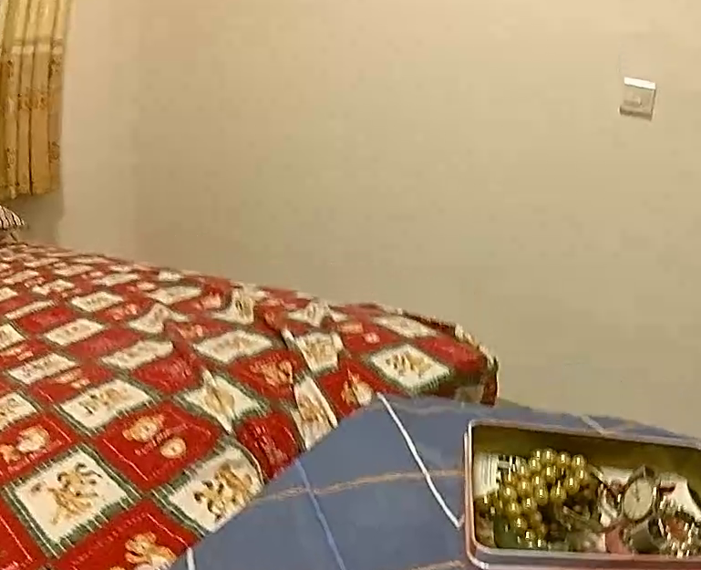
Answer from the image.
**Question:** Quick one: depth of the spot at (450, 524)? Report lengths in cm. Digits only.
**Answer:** 34.9

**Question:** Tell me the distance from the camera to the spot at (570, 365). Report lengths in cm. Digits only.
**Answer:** 149.9

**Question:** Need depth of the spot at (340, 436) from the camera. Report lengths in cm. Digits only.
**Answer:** 44.1

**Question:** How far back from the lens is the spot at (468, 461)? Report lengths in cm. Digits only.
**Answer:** 34.8

